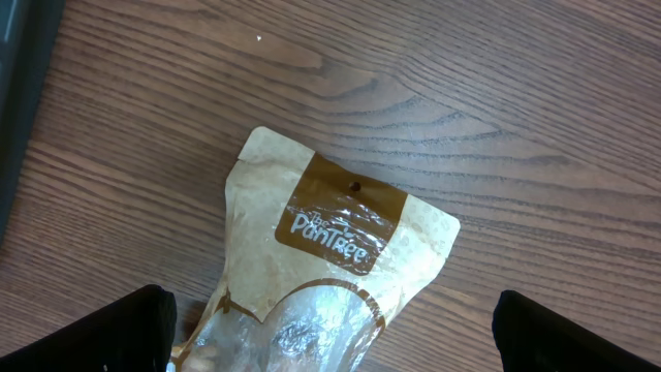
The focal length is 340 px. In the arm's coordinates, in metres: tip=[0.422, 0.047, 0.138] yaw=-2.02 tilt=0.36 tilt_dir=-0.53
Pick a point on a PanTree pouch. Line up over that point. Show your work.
PanTree pouch: pixel (338, 243)
Going straight down, the gripper lands at: (325, 221)
Offset right in the picture ≈ 0.008 m
Offset up in the picture ≈ -0.015 m
Picture right, in the arm's axes = (cos(yaw), sin(yaw)) = (cos(-2.02), sin(-2.02)) = (-0.434, -0.901)
Picture up, in the arm's axes = (-sin(yaw), cos(yaw)) = (0.901, -0.434)
Move = offset right · picture right + offset up · picture up = 0.008 · (-0.434, -0.901) + (-0.015) · (0.901, -0.434) = (-0.017, -0.001) m
Goal = tip + move = (0.422, 0.047) + (-0.017, -0.001) = (0.405, 0.046) m
Length of the move = √((-0.017)² + (-0.001)²) = 0.017 m
Lined up before moving (within 0.02 m)? 0.017 < 0.02, so yes
